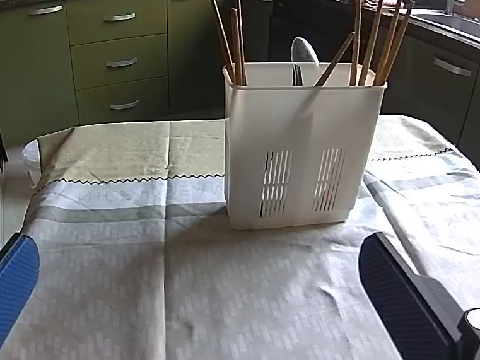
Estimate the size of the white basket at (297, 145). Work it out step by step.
Actual span ≈ 16.3 cm
Opposite edges: (304, 63), (305, 225)
Apparent span = √((305 - 304)² + (225 - 63)²) = 162 px
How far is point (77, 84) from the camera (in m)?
1.76
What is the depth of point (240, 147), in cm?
33.5
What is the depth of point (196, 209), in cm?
41.5
